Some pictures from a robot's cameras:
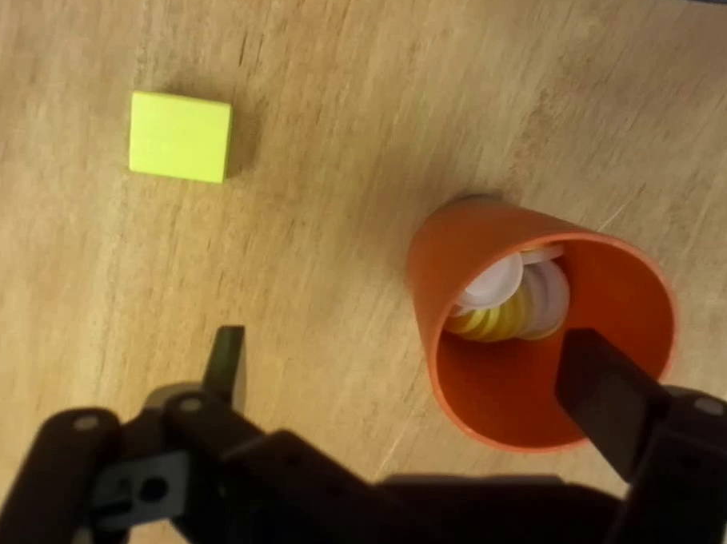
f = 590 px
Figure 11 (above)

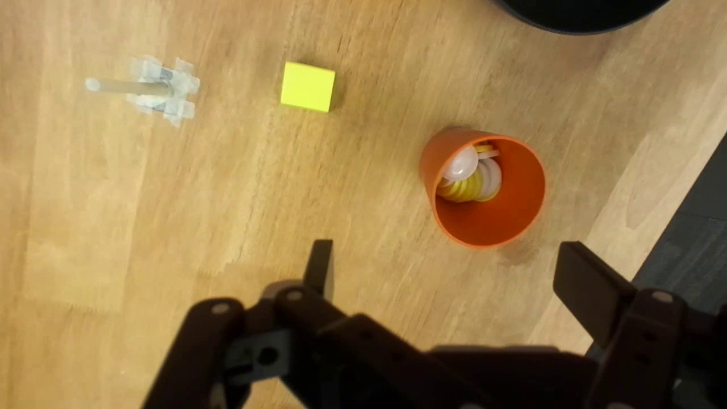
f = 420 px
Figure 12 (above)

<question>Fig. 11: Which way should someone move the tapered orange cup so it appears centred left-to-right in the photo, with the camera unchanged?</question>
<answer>Left.</answer>
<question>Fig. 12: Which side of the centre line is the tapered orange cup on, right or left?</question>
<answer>Right.</answer>
